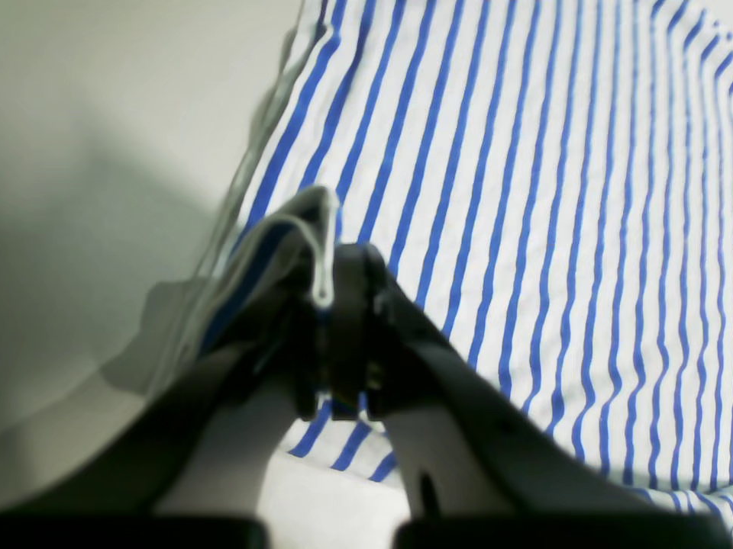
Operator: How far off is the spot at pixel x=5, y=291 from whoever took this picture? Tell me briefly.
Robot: Looks like 12.7 cm.
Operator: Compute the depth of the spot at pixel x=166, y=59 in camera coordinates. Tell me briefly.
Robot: Somewhere near 16.4 cm.
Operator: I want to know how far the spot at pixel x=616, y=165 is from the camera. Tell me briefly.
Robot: Approximately 27.6 cm.
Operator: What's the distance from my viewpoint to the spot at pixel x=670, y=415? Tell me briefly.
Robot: About 24.9 cm from the camera.
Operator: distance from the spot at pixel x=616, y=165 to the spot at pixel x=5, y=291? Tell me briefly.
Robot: I'd say 32.3 cm.
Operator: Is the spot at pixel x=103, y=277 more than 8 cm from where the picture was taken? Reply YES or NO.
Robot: YES
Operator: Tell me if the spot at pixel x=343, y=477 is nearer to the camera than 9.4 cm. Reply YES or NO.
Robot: NO
